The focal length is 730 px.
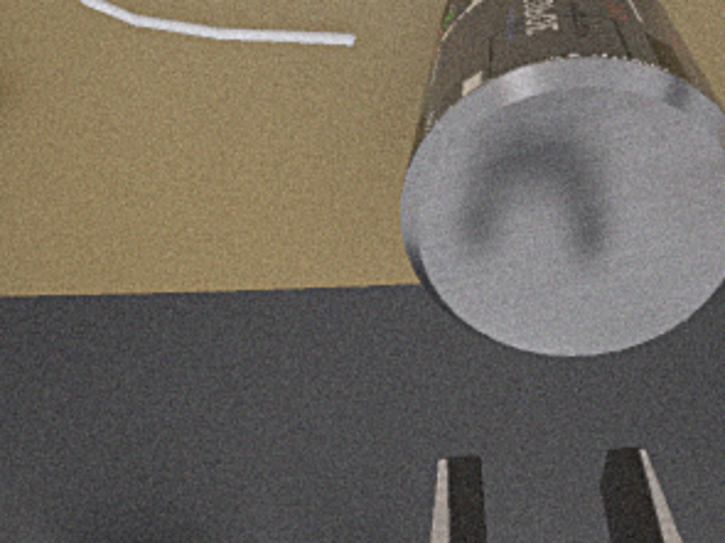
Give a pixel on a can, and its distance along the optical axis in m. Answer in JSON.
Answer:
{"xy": [571, 158], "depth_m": 0.129}

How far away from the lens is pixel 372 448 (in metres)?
1.751

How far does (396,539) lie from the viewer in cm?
201.3

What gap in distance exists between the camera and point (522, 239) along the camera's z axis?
0.468ft

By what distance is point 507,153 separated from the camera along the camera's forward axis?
131 mm

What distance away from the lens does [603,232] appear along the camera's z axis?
138 mm
